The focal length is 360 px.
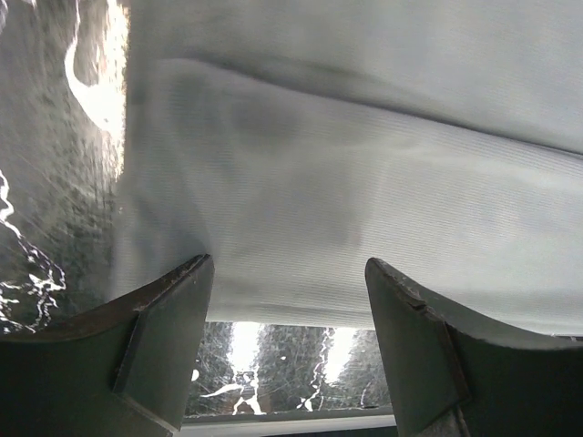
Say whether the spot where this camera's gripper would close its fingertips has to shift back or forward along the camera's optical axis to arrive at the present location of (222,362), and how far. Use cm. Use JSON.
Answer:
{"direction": "forward", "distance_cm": 4.2}

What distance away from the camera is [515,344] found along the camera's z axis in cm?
6.3

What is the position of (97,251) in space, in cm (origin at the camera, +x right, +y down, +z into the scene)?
(-8.0, 1.2, 14.3)

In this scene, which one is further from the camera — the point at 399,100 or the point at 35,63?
the point at 399,100

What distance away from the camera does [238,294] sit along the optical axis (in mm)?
167

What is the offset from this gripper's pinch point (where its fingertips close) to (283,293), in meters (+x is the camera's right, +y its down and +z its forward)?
(-0.003, 0.015, 0.023)

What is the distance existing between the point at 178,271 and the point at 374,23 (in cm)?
10.7

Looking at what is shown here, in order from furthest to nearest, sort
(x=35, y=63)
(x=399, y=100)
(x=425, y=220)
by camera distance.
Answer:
(x=425, y=220) > (x=399, y=100) > (x=35, y=63)

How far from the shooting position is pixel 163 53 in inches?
4.42

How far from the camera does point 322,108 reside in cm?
13.0

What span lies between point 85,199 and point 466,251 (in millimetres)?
174

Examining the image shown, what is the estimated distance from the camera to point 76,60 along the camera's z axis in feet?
0.36

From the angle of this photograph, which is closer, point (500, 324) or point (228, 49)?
point (500, 324)

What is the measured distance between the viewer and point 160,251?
5.84 inches

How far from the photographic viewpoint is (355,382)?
22.1 centimetres

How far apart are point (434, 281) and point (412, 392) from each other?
0.10 m

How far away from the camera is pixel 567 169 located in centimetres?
16.4

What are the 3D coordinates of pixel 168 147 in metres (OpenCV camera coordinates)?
(-0.045, -0.027, 0.128)

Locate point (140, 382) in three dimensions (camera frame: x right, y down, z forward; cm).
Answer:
(-3.5, 3.7, 8.1)

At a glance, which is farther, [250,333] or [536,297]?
[536,297]

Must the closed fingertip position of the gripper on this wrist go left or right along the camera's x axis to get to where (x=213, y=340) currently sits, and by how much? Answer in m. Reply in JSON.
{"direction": "left", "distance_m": 0.039}

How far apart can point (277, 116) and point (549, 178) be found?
0.13m

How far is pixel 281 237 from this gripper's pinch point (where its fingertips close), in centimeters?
1.4

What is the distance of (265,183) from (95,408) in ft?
0.31

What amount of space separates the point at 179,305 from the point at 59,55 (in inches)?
3.35

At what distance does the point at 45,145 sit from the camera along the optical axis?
0.392 feet

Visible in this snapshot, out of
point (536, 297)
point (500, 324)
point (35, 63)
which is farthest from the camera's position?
point (536, 297)
